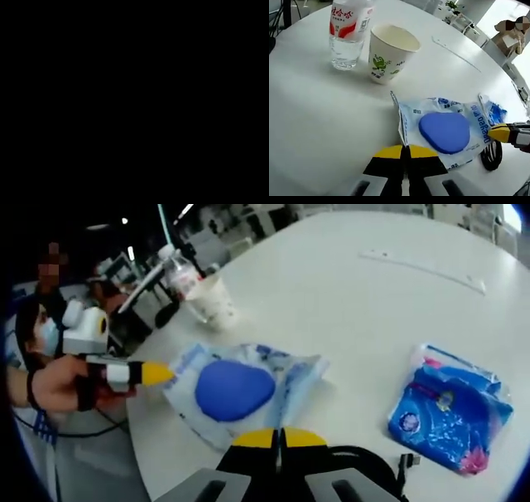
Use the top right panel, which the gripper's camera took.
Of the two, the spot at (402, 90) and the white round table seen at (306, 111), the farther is the spot at (402, 90).
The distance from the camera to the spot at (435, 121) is 17 cm.
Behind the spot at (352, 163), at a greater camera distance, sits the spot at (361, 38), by 3 cm.
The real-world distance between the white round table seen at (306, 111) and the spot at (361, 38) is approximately 12 cm.
